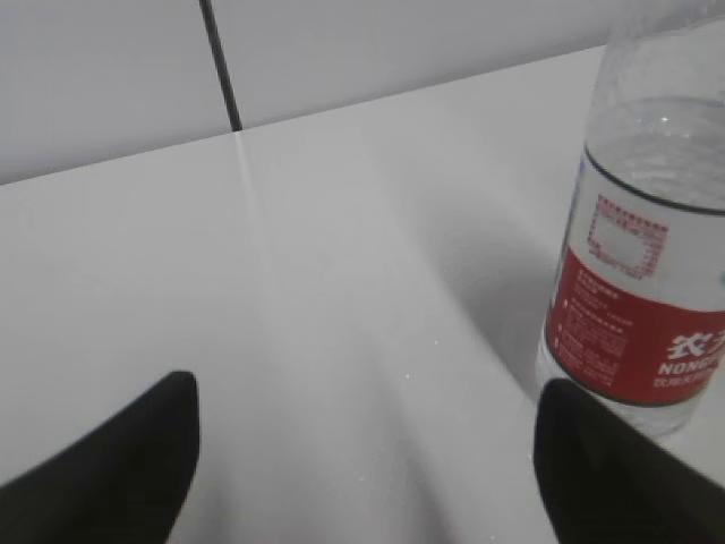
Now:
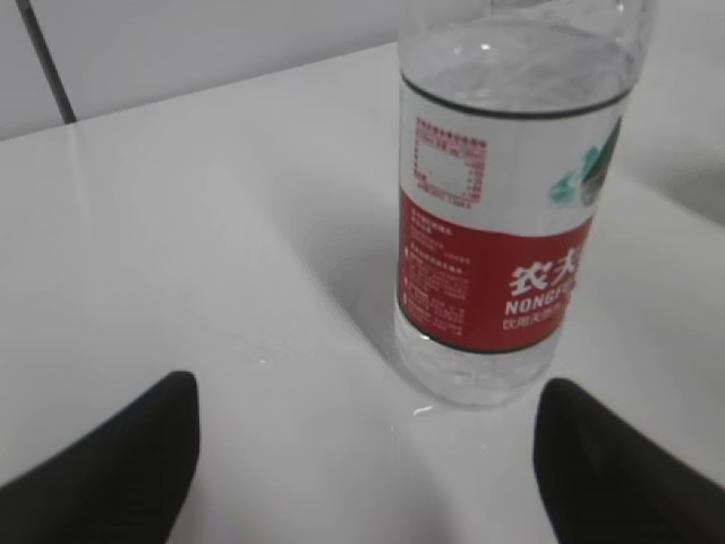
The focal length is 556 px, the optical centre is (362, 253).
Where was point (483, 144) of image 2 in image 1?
[664, 229]
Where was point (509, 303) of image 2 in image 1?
[664, 364]
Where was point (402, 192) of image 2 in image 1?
[569, 250]
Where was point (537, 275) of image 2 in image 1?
[696, 344]
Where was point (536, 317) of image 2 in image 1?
[687, 379]
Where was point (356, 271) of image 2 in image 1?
[495, 299]
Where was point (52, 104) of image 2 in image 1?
[224, 111]
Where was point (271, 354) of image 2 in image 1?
[417, 369]
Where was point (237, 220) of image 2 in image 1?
[384, 237]
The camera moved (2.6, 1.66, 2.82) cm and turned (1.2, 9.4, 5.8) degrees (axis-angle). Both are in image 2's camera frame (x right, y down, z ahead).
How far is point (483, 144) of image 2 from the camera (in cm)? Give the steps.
Same point in image 1: (664, 229)
Lens distortion: small
Corrected for the turn = (664, 229) rotated by (-1.2, -9.4, -5.8) degrees = (551, 218)
Disparity in y = 218 − 144 = 74 px
Pixels from centre = 218 − 253 = -35 px
Depth = (focal length × move down − pixels from centre × move ahead) ÷ disparity = (556 × 1.66 − (-35) × 2.82) ÷ 74 = (922.96 − (-98.7)) ÷ 74 = 1021.66 ÷ 74 = 13.8 cm
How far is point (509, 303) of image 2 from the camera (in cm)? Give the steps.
Same point in image 1: (664, 364)
Lens distortion: small
Corrected for the turn = (664, 364) rotated by (-1.2, -9.4, -5.8) degrees = (565, 343)
Disparity in x = 565 − 509 = 56 px
Pixels from centre = 565 − 362 = 203 px
Depth = (focal length × move right − pixels from centre × move ahead) ÷ disparity = (556 × 2.6 − 203 × 2.82) ÷ 56 = (1445.6 − 572.46) ÷ 56 = 873.14 ÷ 56 = 15.6 cm
